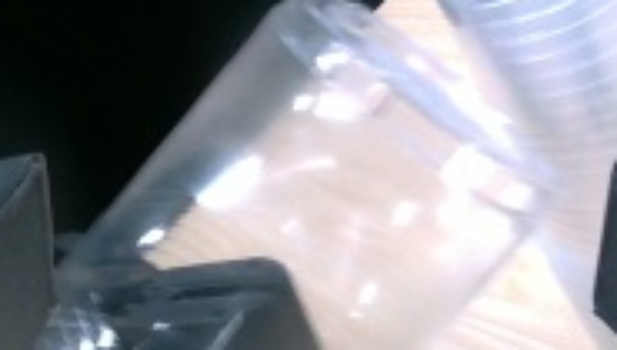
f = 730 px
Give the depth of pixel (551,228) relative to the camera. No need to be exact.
About 8in.
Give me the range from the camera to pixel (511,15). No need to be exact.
6in.
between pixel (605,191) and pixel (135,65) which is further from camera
Pixel (135,65) lies farther out.
